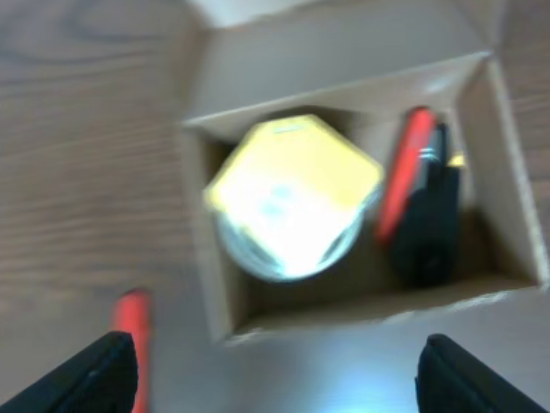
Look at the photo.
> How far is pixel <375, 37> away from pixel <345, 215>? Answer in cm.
12.9
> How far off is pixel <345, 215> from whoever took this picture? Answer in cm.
26.6
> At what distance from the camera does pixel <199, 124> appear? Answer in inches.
11.8
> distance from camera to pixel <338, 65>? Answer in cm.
29.3
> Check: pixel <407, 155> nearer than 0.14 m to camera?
No
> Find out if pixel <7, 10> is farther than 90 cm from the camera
No
